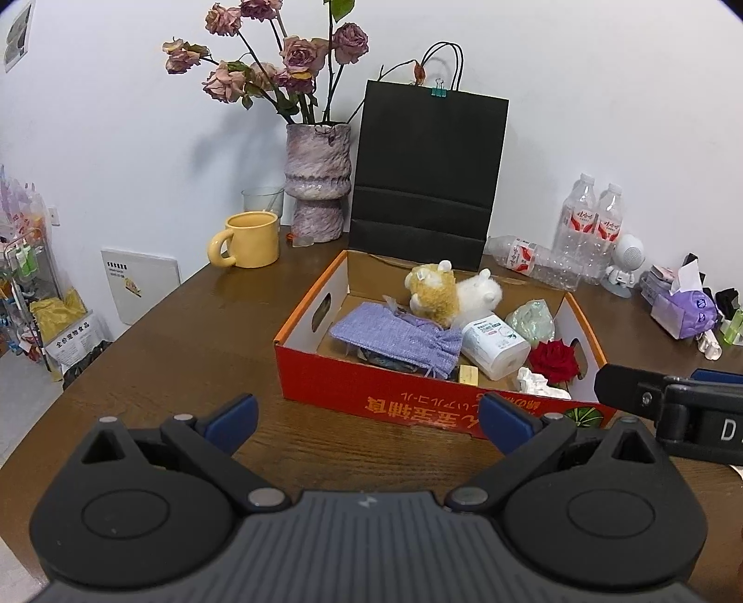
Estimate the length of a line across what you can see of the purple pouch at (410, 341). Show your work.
Real size ≈ 13.4 cm
Endpoints: (342, 319), (457, 357)
Apparent size = √((457 − 342)² + (357 − 319)²) = 121 px
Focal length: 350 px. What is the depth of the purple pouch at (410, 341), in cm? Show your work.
Depth = focal length × real size / apparent size = 350 × 13.4 / 121 = 38.8 cm
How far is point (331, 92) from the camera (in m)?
0.508
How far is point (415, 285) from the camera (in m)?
0.398
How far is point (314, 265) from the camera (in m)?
0.609
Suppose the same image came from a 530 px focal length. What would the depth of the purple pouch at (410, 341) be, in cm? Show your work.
Depth = focal length × real size / apparent size = 530 × 13.4 / 121 = 58.7 cm
